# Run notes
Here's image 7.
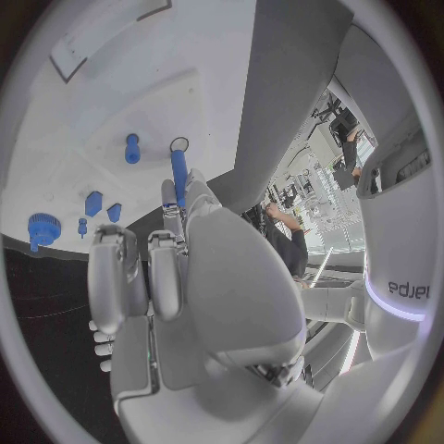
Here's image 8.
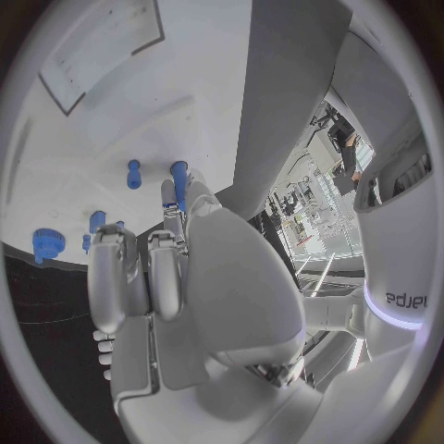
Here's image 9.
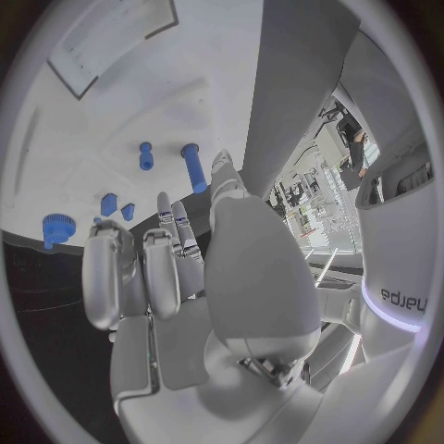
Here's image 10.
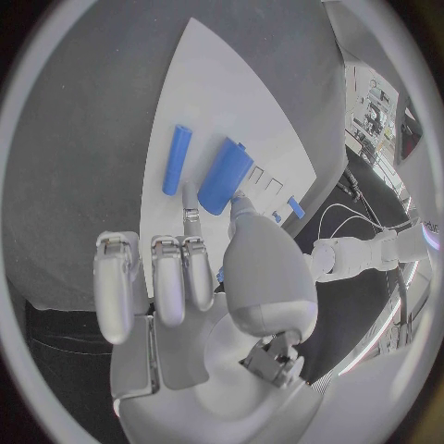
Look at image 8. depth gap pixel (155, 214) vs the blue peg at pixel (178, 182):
76 millimeters
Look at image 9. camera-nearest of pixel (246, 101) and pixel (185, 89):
pixel (185, 89)
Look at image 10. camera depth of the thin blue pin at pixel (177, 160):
94 millimeters
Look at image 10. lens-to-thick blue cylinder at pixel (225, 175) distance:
112 millimeters
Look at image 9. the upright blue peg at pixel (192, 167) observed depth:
126 millimeters
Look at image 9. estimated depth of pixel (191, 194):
255 millimeters
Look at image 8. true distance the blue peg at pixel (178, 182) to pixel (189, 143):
36 millimeters
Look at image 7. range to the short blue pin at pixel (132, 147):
85 millimeters
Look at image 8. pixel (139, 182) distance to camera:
99 millimeters
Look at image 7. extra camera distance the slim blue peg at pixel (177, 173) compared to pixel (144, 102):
54 millimeters
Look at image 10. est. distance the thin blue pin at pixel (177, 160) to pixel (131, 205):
69 millimeters
